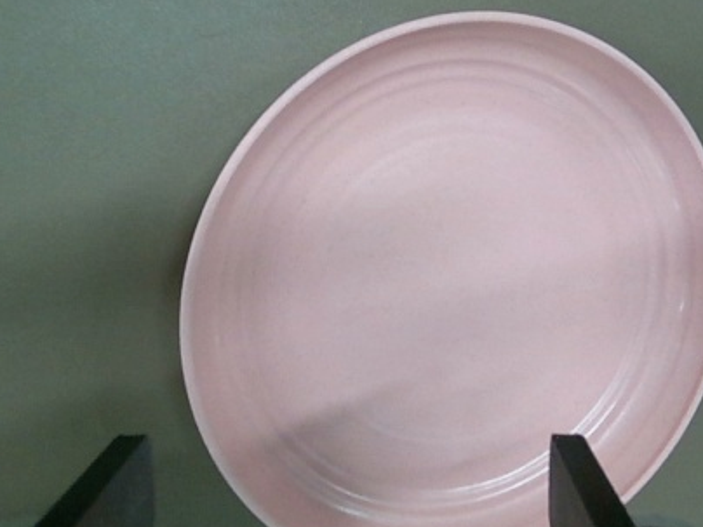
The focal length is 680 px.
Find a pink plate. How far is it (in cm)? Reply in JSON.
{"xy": [456, 293], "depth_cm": 24.7}
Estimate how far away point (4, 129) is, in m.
0.201
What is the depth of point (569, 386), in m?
0.265
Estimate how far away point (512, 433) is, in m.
0.261
